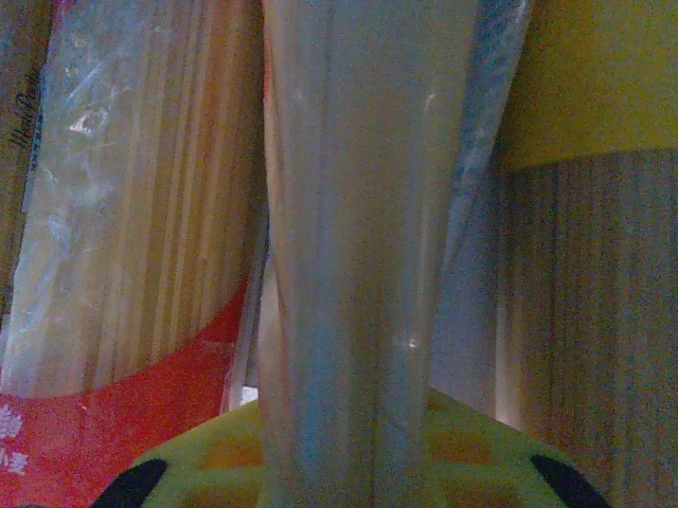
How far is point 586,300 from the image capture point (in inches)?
3.42

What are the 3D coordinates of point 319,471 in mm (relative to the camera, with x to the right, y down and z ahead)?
(-3, 32, 61)

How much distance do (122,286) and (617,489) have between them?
0.379ft

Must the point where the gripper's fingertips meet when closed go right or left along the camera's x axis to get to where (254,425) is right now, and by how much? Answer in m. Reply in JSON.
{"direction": "left", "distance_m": 0.017}

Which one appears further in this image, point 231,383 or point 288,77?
point 231,383

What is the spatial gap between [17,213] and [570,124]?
0.562 feet

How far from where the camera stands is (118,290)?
0.101 meters

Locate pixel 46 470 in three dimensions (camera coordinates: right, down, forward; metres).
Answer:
(-0.067, 0.048, 0.093)

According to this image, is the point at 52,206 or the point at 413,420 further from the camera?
the point at 52,206

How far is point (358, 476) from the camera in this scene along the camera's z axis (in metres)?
0.062

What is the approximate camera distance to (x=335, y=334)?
6.1 centimetres

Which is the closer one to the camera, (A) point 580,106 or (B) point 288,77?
(B) point 288,77

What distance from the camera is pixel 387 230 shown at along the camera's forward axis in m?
0.062

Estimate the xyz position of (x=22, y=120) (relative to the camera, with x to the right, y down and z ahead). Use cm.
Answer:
(-11.0, -4.8, 14.1)

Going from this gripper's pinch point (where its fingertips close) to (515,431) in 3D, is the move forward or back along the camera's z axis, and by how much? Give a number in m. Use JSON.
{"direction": "back", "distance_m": 0.024}

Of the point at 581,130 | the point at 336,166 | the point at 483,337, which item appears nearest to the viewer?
the point at 336,166

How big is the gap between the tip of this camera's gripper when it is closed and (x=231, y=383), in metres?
0.037

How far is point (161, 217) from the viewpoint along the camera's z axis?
10.3cm

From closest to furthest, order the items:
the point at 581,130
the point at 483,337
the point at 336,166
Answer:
the point at 336,166, the point at 581,130, the point at 483,337

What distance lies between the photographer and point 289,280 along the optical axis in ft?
0.208

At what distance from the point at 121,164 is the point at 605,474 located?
0.130m

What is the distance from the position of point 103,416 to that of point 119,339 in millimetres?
18

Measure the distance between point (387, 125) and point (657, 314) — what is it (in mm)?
64

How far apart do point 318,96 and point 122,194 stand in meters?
0.068

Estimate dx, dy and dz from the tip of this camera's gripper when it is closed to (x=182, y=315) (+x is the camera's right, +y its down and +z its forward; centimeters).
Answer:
(-4.1, -2.0, 1.1)

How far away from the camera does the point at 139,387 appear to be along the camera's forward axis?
0.326ft

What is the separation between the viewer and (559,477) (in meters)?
0.057
